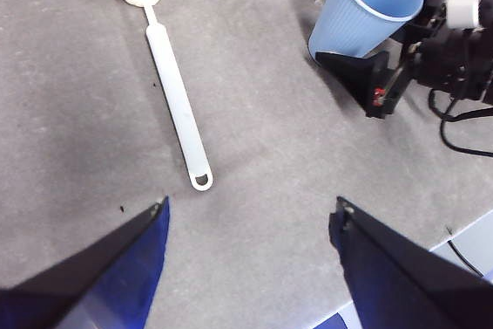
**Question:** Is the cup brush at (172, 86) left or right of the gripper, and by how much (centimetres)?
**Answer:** left by 7.5 centimetres

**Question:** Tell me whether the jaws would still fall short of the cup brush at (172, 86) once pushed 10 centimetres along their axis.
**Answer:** yes

